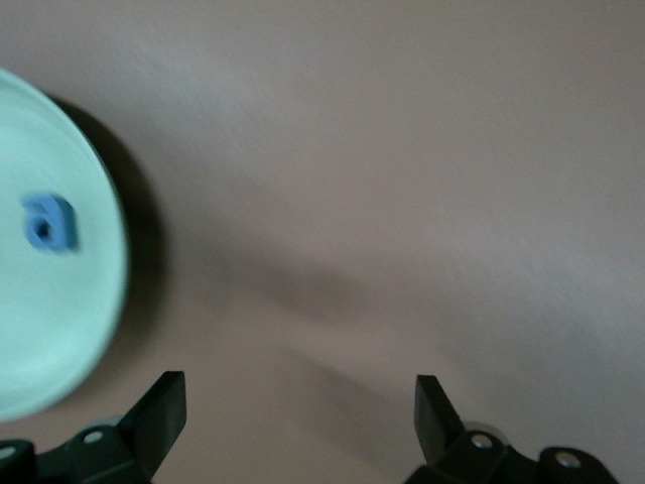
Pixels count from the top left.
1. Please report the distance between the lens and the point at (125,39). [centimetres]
Depth: 22.0 centimetres.
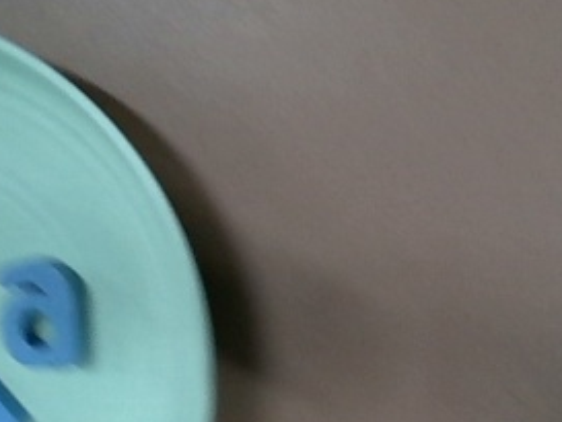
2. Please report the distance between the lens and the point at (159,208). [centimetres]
Depth: 21.3 centimetres.
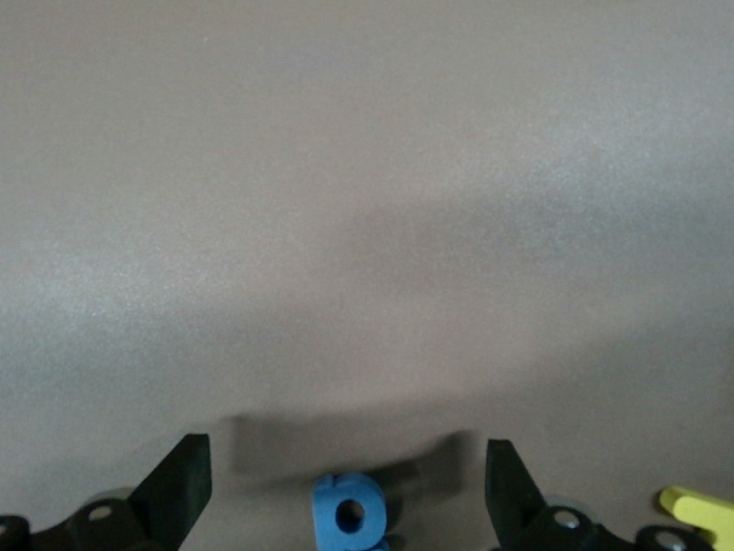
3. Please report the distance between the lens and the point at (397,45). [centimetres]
Depth: 15.6 centimetres.
